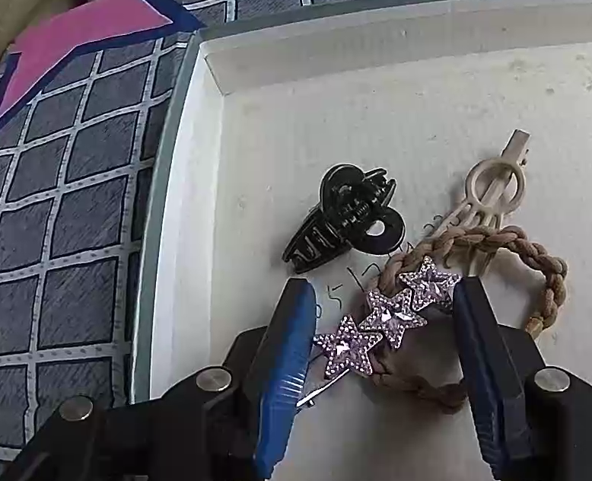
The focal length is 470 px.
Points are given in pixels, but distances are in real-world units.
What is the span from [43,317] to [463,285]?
0.152 m

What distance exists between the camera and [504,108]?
159mm

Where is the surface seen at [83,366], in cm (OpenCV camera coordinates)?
(-7.6, 4.6, 15.0)

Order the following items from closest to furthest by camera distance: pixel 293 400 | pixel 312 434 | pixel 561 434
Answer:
pixel 561 434 < pixel 293 400 < pixel 312 434

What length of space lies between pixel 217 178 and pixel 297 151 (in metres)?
0.032

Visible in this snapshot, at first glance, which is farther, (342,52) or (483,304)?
(342,52)

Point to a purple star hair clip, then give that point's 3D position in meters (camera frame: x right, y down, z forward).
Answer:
[383, 320], at (0.023, 0.022, 0.125)

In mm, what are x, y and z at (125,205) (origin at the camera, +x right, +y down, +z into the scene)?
(-70, -12, 182)

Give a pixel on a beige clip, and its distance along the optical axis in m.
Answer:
(494,183), 0.140 m

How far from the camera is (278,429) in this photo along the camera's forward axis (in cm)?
8.2

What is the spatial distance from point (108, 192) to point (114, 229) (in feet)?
0.068

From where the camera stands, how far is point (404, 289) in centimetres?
13.0

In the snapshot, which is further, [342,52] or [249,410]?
[342,52]

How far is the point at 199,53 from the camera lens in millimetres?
174

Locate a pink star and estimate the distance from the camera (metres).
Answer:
(348, 346), 0.125 metres

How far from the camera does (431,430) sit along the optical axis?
114 millimetres

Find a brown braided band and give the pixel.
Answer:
(501, 259)

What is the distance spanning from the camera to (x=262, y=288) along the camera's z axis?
0.148 meters

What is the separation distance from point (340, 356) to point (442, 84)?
0.114 metres

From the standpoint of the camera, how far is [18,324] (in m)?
0.168

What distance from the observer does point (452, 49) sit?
175 mm
